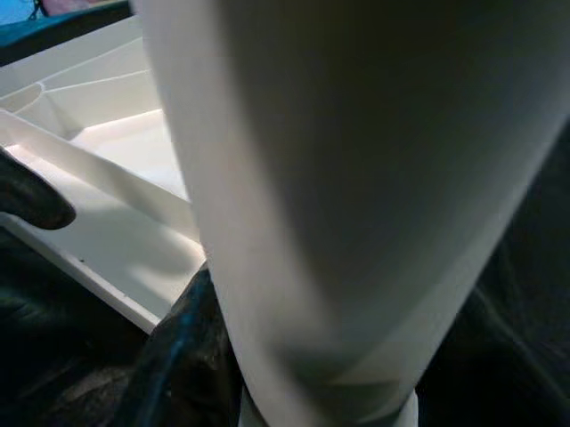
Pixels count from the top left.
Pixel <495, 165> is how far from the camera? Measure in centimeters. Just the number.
4.4

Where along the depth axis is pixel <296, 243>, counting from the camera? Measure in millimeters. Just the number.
46

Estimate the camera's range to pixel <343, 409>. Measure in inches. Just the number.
2.3

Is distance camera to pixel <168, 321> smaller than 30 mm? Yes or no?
No

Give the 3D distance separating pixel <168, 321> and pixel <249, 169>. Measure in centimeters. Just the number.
3.7

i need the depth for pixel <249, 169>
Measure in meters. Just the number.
0.044

